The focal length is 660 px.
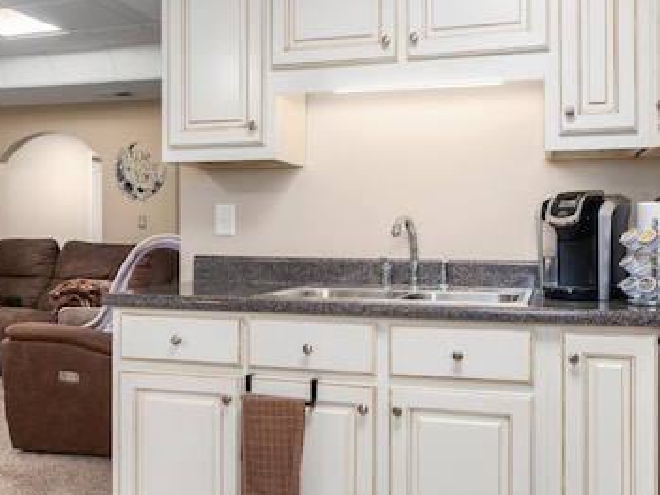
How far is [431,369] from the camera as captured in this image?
71.4 inches

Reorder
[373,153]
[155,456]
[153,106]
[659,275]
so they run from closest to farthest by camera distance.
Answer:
[659,275], [155,456], [373,153], [153,106]

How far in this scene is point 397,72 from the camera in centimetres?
218

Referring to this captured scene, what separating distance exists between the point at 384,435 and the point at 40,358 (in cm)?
194

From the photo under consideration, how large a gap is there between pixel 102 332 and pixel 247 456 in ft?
4.67

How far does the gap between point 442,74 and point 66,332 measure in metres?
2.05

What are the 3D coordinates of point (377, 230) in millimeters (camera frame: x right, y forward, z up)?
(183, 2517, 65)

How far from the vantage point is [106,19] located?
4.44 m

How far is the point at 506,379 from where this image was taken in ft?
5.75

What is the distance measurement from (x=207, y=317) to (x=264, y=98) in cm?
82

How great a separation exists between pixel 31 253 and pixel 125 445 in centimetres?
436

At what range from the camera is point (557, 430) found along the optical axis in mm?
1721

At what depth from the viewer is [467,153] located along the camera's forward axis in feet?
7.90

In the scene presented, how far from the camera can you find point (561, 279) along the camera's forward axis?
6.38 feet

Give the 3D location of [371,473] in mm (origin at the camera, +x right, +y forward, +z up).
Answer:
(120, 1877, -646)

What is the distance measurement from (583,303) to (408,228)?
28.9 inches

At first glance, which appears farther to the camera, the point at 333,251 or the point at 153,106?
the point at 153,106

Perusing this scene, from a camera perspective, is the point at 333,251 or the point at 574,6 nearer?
the point at 574,6

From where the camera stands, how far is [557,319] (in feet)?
5.54

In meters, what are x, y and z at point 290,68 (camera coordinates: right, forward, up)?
(-0.14, 2.30, 0.62)

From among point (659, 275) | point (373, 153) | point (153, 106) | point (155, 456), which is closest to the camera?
point (659, 275)

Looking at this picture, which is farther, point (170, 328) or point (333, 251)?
point (333, 251)

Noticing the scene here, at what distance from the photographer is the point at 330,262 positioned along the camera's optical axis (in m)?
2.51
